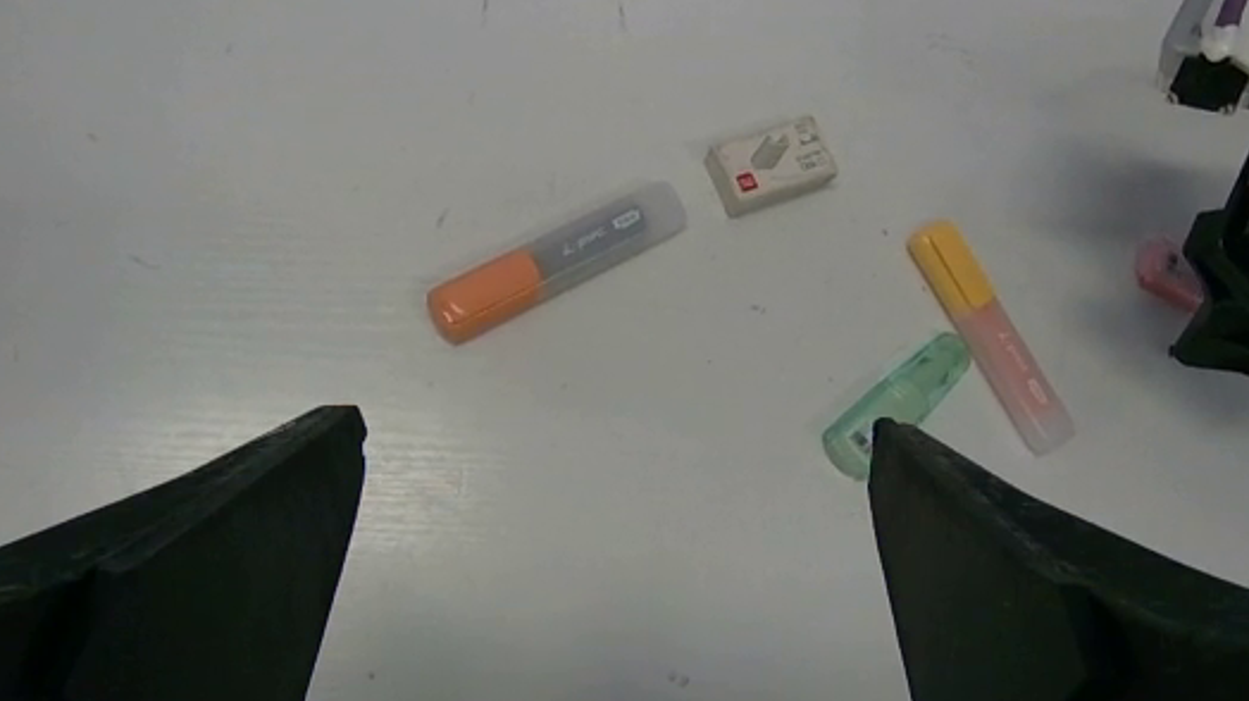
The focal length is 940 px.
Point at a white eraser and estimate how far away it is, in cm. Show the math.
Location: (761, 168)
Edges: (760, 132), (782, 200)
Apparent size = √((782 − 760)² + (200 − 132)²) = 71 px
Physical size ≈ 3.3 cm
Depth = focal length × physical size ÷ apparent size = 940 × 3.3 ÷ 71 = 43.7 cm
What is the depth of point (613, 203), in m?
0.41
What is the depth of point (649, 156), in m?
0.43
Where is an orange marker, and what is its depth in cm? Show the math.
Location: (487, 296)
Edges: (435, 321), (678, 199)
Apparent size = √((678 − 435)² + (321 − 199)²) = 272 px
Physical size ≈ 11.9 cm
Depth = focal length × physical size ÷ apparent size = 940 × 11.9 ÷ 272 = 41.1 cm
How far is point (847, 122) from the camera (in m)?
0.46
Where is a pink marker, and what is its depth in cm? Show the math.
Location: (959, 280)
Edges: (926, 228), (1057, 447)
Apparent size = √((1057 − 926)² + (447 − 228)²) = 255 px
Physical size ≈ 11.7 cm
Depth = focal length × physical size ÷ apparent size = 940 × 11.7 ÷ 255 = 43.1 cm
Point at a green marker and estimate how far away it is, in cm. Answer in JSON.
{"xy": [916, 387], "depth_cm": 41.6}
